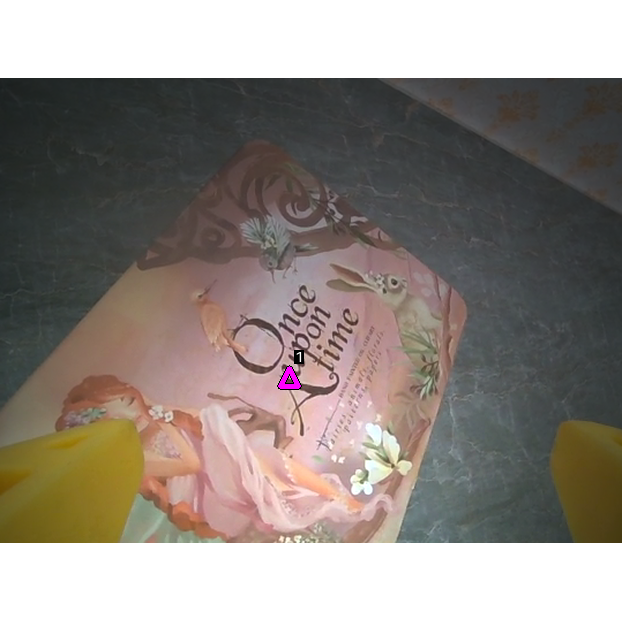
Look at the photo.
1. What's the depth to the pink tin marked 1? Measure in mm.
225 millimeters
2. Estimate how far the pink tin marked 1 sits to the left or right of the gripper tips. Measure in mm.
Left: 28 millimeters
